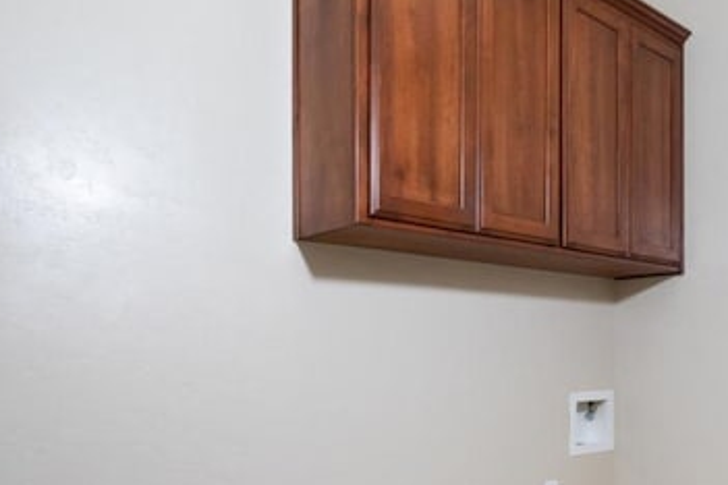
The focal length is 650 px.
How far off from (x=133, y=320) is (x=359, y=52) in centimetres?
87

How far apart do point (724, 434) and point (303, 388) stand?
1.62m

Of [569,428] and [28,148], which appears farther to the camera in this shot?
[569,428]

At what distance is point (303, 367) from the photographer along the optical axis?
74.1 inches

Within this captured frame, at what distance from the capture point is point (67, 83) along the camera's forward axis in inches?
64.3

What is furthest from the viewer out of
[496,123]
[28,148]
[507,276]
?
[507,276]

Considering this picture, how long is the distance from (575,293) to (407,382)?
0.93 metres

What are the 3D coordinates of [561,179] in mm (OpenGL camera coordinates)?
(645, 203, -2084)

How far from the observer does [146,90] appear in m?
1.73

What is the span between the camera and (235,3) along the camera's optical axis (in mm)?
1894

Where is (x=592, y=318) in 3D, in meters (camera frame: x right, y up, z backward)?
(0.97, -0.32, -2.65)

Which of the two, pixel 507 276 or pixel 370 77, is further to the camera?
pixel 507 276

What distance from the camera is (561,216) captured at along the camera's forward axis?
2068 millimetres

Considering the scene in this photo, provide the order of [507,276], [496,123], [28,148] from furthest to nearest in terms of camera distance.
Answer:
1. [507,276]
2. [496,123]
3. [28,148]

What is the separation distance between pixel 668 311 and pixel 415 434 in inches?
48.0

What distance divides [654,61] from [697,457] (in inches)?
60.9

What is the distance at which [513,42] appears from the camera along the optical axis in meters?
2.01

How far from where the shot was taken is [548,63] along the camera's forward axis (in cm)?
209

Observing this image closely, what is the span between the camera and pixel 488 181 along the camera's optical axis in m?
1.90

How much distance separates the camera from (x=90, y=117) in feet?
5.42

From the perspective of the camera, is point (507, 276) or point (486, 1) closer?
point (486, 1)

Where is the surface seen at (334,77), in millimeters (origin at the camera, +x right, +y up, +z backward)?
(-68, 426, -1775)

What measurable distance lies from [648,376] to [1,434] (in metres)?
2.26
